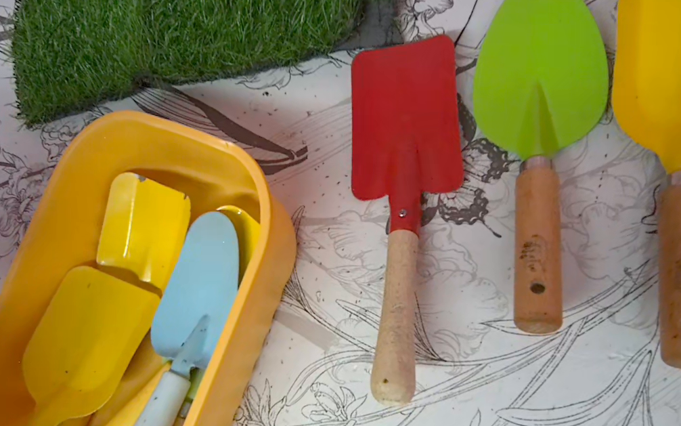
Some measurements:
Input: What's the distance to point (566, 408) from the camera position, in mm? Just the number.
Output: 223
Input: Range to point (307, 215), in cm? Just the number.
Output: 30.3
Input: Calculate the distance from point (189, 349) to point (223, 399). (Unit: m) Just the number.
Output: 0.043
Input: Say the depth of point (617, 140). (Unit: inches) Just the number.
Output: 10.1
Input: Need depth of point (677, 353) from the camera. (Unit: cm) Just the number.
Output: 19.1
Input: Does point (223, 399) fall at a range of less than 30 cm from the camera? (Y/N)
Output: Y
